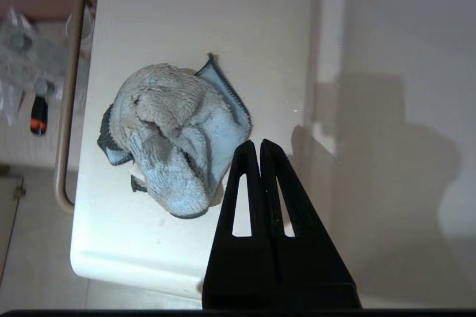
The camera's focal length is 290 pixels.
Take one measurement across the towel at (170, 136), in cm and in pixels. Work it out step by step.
True span: about 13.8 cm
Opposite edges: (138, 190), (215, 64)
Apparent span = sqrt((215 - 138)^2 + (190 - 64)^2) = 148 px
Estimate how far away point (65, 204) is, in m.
0.300
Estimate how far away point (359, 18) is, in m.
0.253
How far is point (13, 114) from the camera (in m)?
0.851
